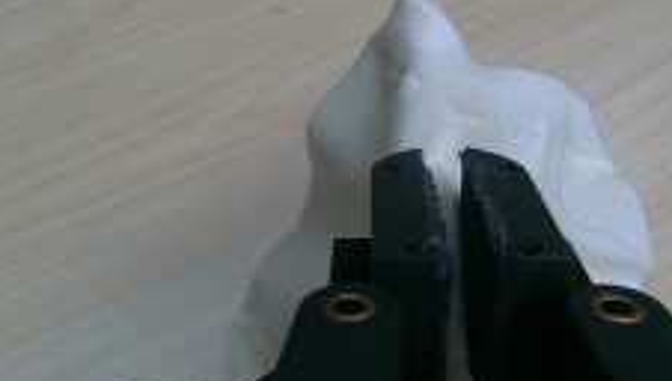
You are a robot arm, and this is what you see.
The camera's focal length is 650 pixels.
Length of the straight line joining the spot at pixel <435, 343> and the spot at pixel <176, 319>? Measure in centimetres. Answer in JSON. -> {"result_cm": 11.9}
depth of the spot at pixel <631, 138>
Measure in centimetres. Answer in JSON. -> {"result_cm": 21.5}
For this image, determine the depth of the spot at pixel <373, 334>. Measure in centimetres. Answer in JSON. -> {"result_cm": 6.7}
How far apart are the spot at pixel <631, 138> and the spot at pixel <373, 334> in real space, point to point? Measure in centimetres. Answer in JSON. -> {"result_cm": 18.2}
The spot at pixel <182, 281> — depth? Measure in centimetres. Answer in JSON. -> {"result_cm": 18.8}
